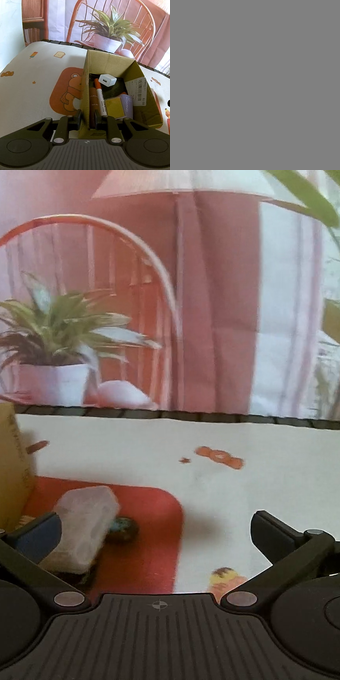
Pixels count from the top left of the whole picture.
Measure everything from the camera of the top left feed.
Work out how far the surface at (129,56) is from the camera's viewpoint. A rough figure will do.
It's roughly 19 inches from the lens.

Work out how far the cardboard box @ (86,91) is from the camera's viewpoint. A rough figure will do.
It's roughly 6 inches from the lens.

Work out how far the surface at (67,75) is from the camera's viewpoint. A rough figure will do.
It's roughly 13 inches from the lens.

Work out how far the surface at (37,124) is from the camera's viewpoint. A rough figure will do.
It's roughly 3 inches from the lens.

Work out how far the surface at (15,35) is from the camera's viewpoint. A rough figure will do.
It's roughly 28 inches from the lens.

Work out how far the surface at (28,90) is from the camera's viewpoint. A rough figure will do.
It's roughly 10 inches from the lens.

